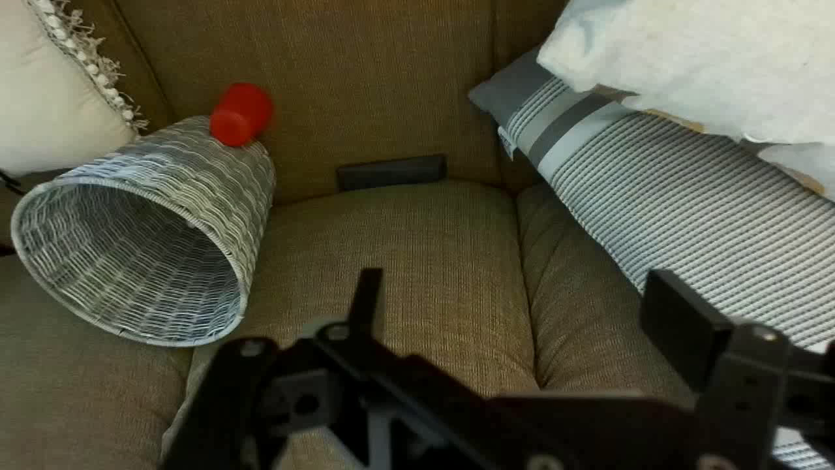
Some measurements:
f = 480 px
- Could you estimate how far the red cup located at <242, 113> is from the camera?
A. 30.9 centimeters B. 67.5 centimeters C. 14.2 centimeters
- B
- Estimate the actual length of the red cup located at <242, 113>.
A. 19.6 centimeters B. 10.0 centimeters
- B
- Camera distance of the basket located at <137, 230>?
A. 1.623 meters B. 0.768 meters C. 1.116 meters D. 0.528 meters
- B
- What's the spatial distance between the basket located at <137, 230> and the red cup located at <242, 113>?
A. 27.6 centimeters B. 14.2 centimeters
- A
